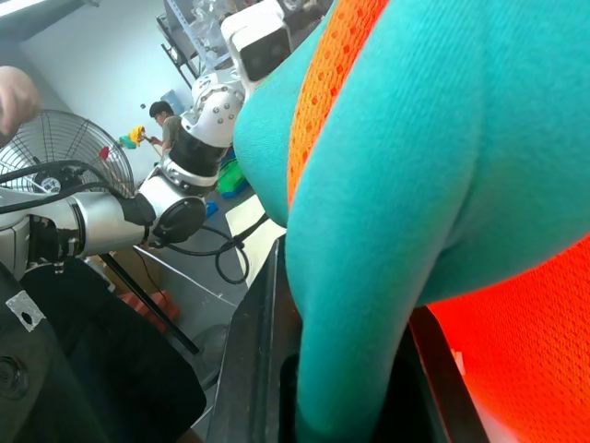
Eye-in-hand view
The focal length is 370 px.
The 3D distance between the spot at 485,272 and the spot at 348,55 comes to forty-three millimetres.
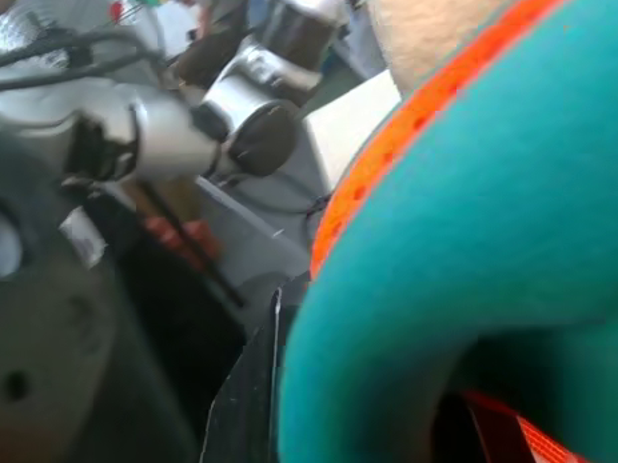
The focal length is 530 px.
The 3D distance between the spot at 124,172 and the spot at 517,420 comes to two hundred ninety-nine millimetres.
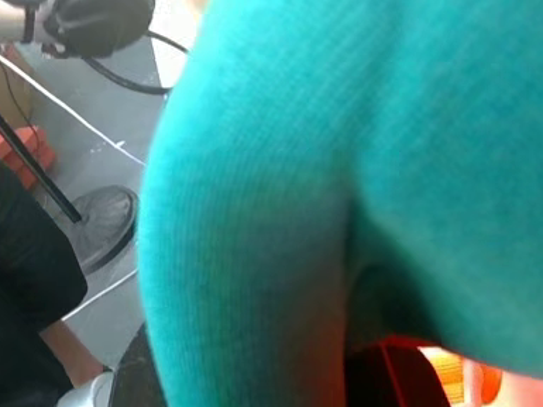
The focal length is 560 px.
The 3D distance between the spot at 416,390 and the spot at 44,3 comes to two hundred ninety-eight millimetres.
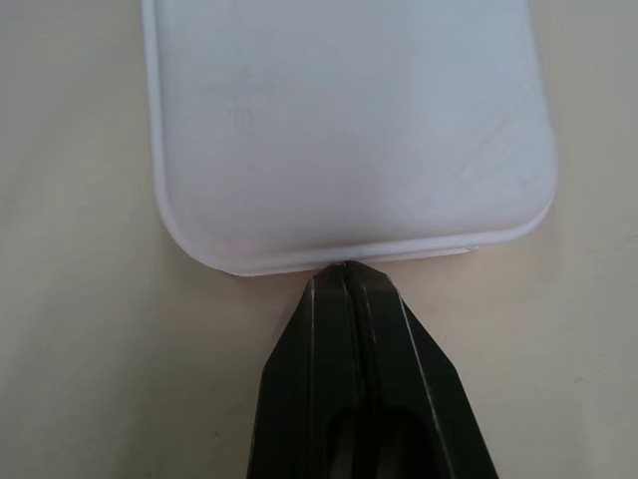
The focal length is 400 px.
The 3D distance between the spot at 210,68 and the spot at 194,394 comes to seventy-five millimetres.
